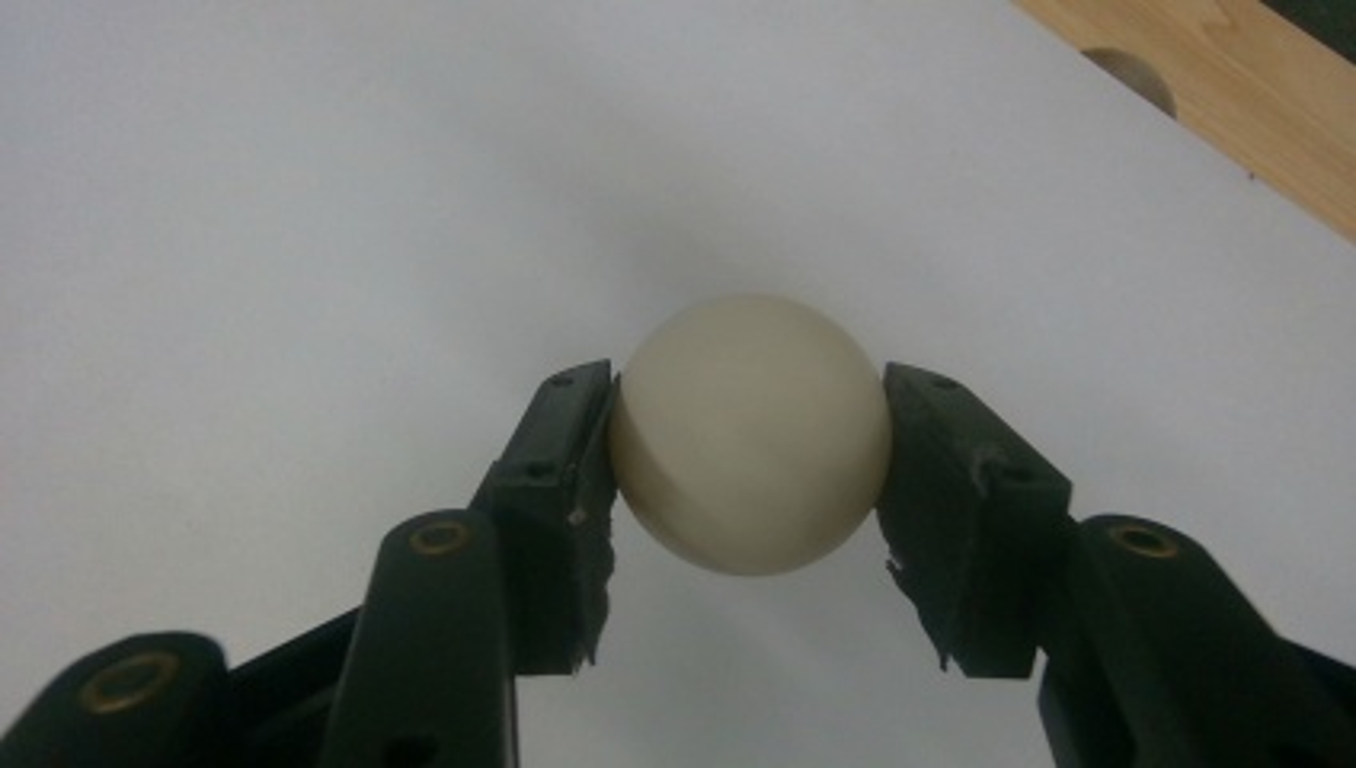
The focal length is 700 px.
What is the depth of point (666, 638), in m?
0.188
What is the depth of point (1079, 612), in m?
0.068
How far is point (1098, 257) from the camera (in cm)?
22.8
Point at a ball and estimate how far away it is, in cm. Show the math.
Pixel: (749, 414)
Opposite edges: (651, 336), (850, 535)
Apparent span = sqrt((850 - 651)^2 + (535 - 336)^2) = 281 px
True span: about 3.8 cm
Depth = focal length * true span / apparent span = 700 * 3.8 / 281 = 9.5 cm
